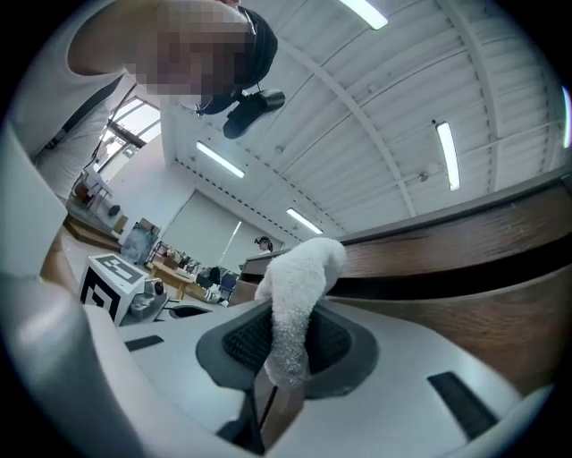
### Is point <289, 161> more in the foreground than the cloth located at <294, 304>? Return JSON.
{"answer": false}

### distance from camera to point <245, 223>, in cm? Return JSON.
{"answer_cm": 448.4}

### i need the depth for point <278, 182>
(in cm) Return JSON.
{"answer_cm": 290.5}

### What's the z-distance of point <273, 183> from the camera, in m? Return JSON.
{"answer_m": 2.974}

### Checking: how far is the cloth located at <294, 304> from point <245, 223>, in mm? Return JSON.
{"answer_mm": 4659}

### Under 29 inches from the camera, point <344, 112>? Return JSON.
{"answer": false}

